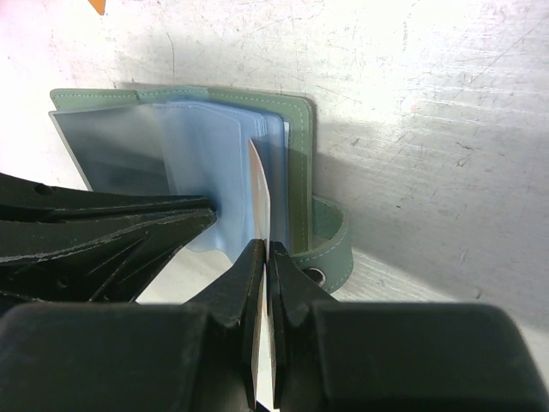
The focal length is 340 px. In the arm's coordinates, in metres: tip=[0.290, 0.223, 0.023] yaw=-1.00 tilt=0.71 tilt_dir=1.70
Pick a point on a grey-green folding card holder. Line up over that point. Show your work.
Grey-green folding card holder: at (315, 216)
Spot straight below the gripper: (291, 225)
Offset right in the image: about 0.012 m
Offset up in the image: about 0.009 m
Image right, in the arm's axes = (cos(yaw), sin(yaw)) = (cos(-1.00), sin(-1.00)) = (0.540, -0.841)
Image up, in the arm's axes = (-sin(yaw), cos(yaw)) = (0.841, 0.540)
Move = offset right * image right + offset up * image up = 0.012 * (0.540, -0.841) + 0.009 * (0.841, 0.540) = (0.014, -0.005) m
Target = tip + move = (0.290, 0.223) + (0.014, -0.005) = (0.304, 0.218) m
Distance to move = sqrt(0.014^2 + (-0.005)^2) = 0.015 m
Lined up before the move (within 0.02 m)? 0.015 < 0.02, so yes
